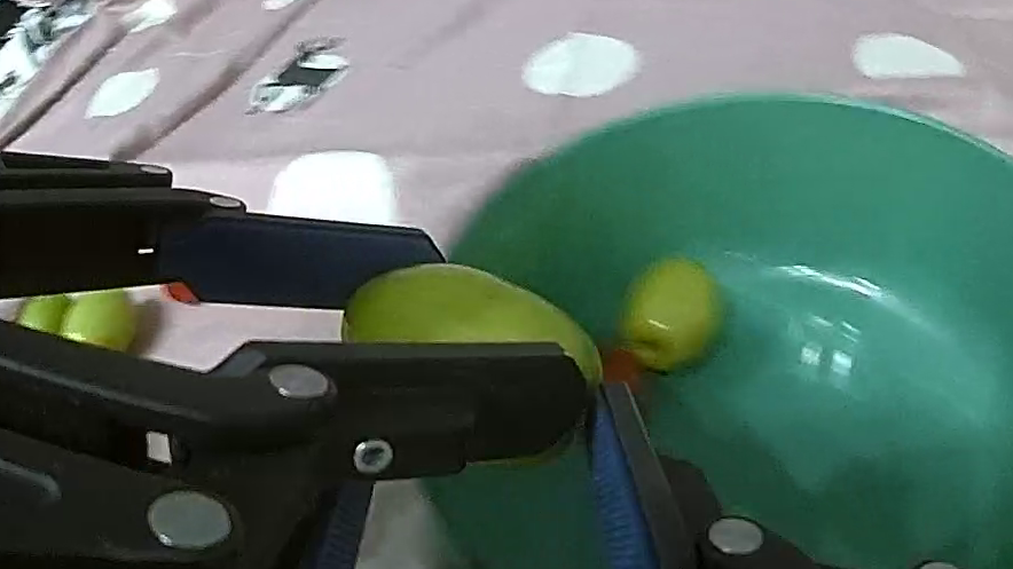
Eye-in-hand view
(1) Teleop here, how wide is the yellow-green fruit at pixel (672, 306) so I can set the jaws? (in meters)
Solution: Best guess: 0.039 meters.
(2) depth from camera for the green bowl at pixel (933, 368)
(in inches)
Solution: That's 8.4 inches.
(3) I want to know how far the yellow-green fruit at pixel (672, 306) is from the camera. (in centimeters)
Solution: About 23.5 centimeters from the camera.
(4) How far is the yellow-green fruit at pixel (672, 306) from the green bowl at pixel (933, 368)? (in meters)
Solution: Just about 0.102 meters.
